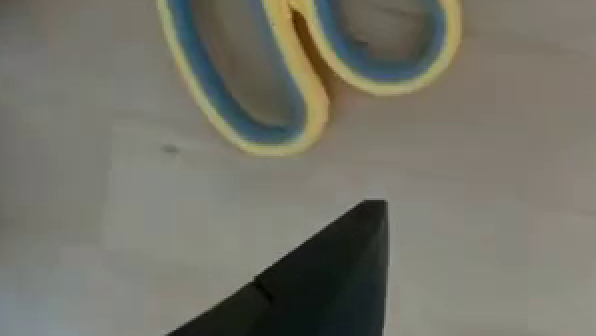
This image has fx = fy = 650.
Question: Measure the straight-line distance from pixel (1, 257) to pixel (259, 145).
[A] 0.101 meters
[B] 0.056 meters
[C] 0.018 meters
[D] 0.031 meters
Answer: [A]

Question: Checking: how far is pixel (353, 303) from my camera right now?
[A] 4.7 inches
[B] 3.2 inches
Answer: [B]

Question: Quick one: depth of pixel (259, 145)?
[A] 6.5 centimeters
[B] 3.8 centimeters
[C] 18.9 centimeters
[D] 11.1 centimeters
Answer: [C]

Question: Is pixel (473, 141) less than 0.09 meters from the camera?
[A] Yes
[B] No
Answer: [B]

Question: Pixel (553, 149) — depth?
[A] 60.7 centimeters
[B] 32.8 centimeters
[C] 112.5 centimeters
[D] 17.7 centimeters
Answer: [D]

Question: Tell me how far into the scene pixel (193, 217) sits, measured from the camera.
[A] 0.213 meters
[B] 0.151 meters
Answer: [A]

